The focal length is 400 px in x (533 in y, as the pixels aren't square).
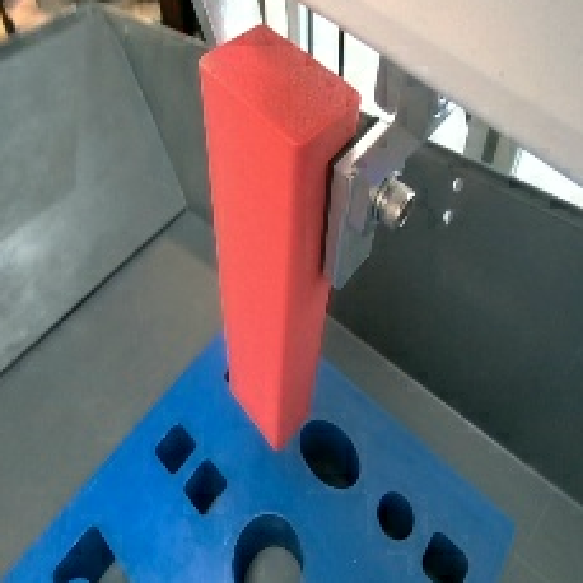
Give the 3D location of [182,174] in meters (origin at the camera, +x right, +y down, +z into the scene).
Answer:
(-0.135, -0.109, 0.486)

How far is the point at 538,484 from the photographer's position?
1.009ft

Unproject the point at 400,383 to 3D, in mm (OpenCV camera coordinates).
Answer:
(97, 61, 357)

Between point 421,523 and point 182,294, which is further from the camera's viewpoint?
point 182,294

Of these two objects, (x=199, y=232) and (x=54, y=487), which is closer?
(x=54, y=487)

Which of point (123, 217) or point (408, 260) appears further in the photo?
point (123, 217)

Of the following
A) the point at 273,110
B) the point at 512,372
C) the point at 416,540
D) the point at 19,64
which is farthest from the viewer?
the point at 19,64

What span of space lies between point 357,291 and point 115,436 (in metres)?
0.24

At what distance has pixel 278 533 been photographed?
10.69 inches

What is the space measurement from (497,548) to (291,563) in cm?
13.3

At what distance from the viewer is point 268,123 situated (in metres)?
0.10

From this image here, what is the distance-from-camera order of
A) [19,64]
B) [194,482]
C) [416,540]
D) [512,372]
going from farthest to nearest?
[19,64] > [512,372] > [194,482] > [416,540]

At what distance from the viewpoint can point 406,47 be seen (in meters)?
0.07

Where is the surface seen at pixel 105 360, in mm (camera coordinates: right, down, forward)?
(-183, 51, 383)

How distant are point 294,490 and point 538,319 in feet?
0.63

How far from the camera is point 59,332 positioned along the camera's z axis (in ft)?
1.33

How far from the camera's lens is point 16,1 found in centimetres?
289.1

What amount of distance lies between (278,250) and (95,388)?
12.30 inches

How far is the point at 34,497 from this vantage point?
1.036ft

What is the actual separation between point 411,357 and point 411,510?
12.1 centimetres

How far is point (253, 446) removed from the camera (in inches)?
10.96

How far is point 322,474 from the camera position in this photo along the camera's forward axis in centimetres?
31.6
